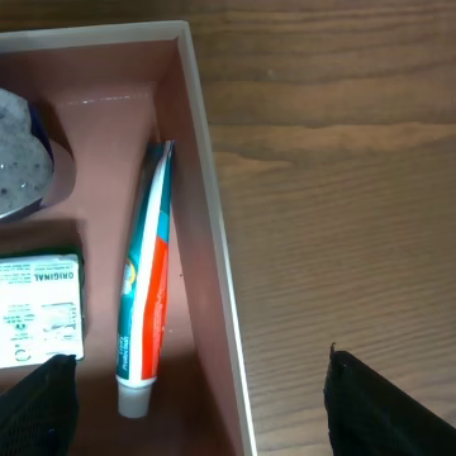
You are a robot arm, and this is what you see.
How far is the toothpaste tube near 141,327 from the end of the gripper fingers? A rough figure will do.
11 cm
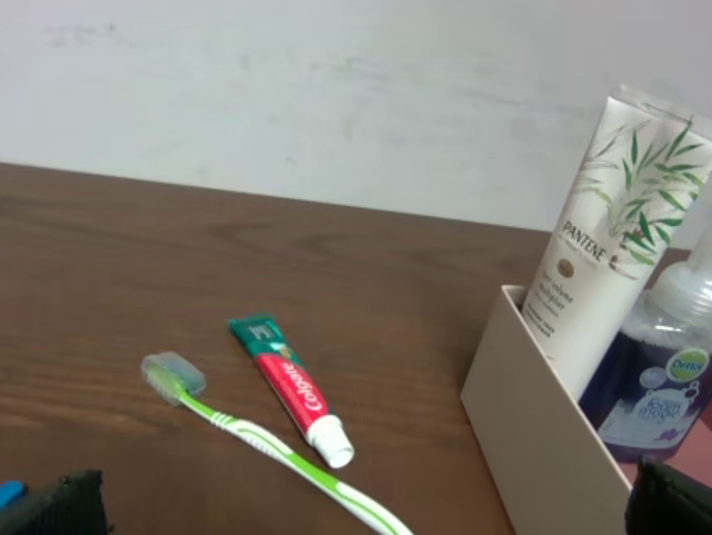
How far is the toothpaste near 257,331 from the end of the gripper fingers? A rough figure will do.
29 cm
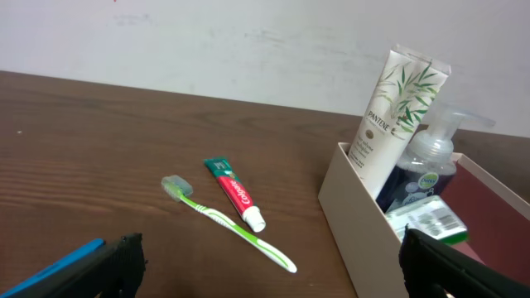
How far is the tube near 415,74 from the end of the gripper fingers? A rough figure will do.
22 cm
